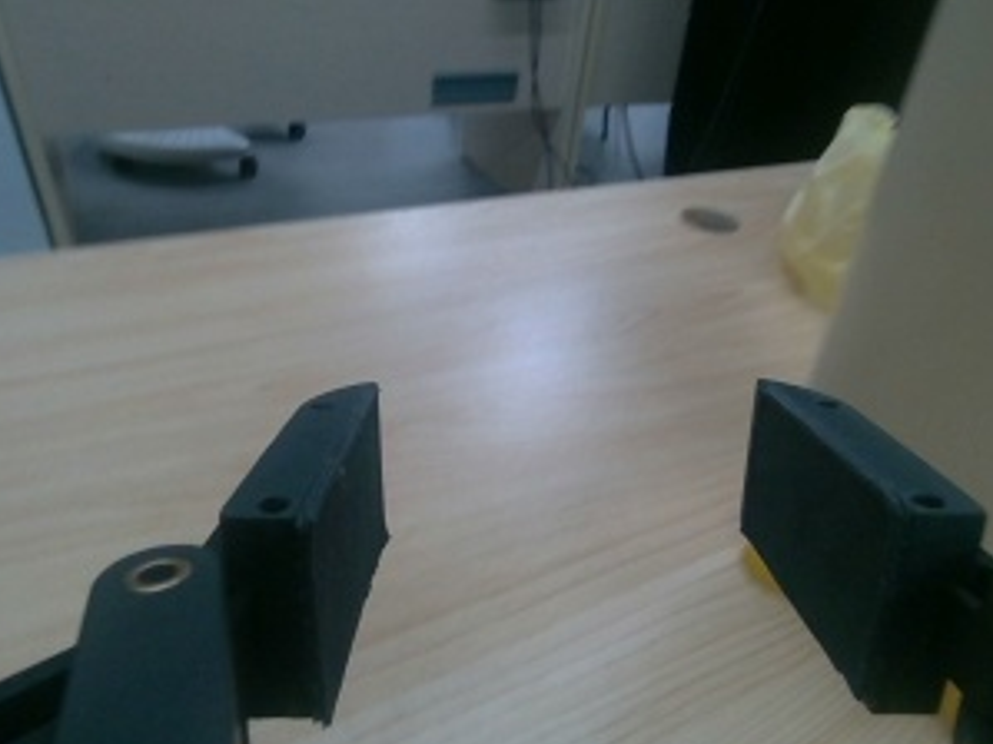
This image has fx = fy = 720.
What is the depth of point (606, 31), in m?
1.62
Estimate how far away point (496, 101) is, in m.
1.62
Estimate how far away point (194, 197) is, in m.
1.82
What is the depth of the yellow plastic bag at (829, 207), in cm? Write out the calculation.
Real span ≈ 13.8 cm
Endpoints: (801, 286), (865, 108)
Span in the image = √((865 − 801)² + (286 − 108)²) = 189 px
Depth = focal length × real span ÷ span in the image = 720 × 13.8 ÷ 189 = 52.6 cm
